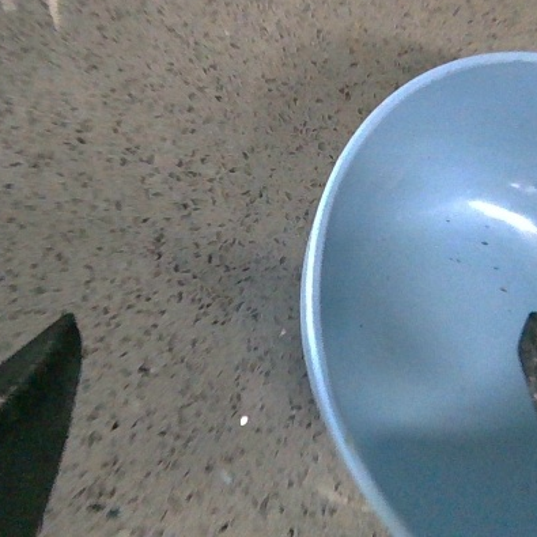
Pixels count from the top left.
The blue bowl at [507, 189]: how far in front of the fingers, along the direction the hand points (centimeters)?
About 8.1 centimeters, forward only.
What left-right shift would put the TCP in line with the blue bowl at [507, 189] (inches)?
Probably 3.0 inches right.
